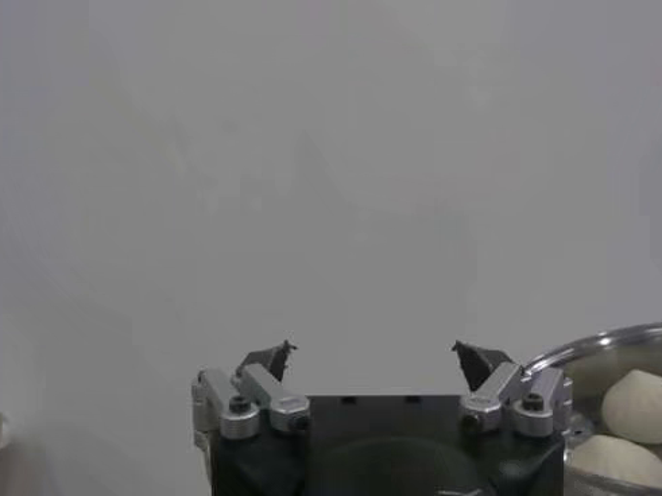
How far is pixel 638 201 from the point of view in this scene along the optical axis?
62.7cm

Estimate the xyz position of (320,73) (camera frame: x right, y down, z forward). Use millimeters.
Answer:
(-15, -247, 629)

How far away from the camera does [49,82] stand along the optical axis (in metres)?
0.625

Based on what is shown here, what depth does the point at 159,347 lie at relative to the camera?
2.096 feet

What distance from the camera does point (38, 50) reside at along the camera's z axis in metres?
0.624

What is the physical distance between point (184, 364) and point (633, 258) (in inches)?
26.46

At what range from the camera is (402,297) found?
638 millimetres

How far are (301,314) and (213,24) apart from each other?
426mm

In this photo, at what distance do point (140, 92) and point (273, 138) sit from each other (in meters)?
0.193

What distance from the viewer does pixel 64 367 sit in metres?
0.638

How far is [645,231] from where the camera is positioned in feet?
2.061

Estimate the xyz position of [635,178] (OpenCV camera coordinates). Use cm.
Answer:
(44.6, -10.1, 62.6)

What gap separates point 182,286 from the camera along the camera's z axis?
63.6 centimetres

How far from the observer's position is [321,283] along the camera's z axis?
637mm

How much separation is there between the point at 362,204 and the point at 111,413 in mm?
466

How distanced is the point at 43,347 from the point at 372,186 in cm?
51.7

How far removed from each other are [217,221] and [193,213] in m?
0.036

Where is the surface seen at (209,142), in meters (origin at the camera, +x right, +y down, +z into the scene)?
(-0.170, -0.148, 0.630)
